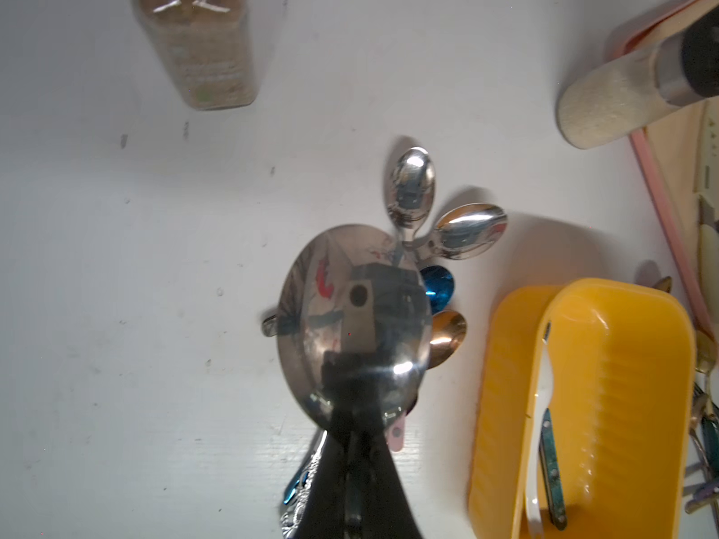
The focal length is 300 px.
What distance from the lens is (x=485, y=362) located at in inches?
11.07

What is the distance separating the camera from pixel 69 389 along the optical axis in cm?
19.4

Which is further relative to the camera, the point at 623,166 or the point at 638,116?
the point at 623,166

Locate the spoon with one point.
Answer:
(352, 317)

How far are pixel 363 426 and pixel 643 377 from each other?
1.095 feet

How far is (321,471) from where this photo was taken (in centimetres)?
7.3

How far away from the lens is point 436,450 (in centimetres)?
26.9

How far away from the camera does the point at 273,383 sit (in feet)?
0.753

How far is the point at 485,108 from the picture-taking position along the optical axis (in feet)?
0.906

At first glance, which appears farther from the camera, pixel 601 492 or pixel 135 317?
pixel 601 492

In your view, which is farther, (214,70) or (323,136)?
(323,136)

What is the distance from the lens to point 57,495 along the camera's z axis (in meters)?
0.194

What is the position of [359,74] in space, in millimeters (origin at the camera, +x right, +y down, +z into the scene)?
(-1, -149, 243)

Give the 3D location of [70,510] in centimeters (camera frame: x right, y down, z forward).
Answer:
(-19.1, 14.9, 19.6)

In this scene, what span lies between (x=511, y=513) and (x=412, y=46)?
346 millimetres

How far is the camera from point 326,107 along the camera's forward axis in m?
0.237

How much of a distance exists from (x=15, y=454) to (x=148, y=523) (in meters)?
0.093

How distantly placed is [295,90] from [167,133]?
0.096 metres
